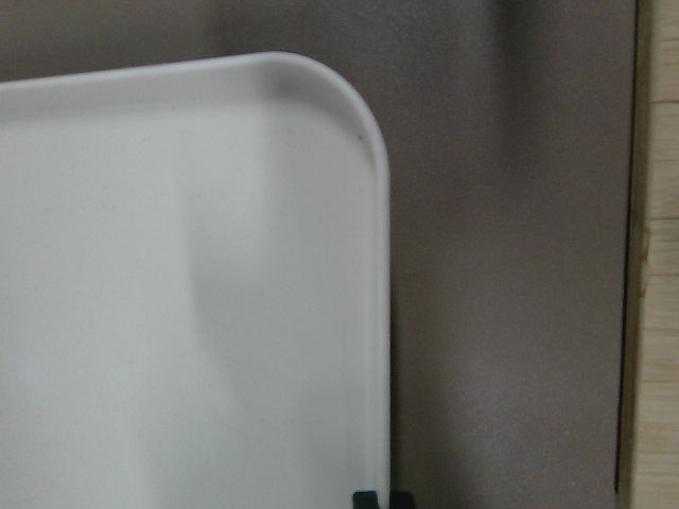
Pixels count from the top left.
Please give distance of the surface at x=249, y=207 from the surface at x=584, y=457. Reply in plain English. My estimate is 7.5 inches.
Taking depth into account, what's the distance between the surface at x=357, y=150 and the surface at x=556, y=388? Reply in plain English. Somewhere around 5.6 inches.
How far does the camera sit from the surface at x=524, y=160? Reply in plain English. Maybe 8.4 inches.
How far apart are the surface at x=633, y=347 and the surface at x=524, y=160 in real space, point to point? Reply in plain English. 3.6 inches
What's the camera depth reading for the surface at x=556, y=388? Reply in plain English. It's roughly 8.9 inches from the lens.
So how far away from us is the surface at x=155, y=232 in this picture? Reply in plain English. I'd say 8.1 inches.
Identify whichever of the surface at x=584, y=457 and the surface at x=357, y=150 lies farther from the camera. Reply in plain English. The surface at x=584, y=457, I'd say.
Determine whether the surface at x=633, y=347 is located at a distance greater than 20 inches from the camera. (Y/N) N
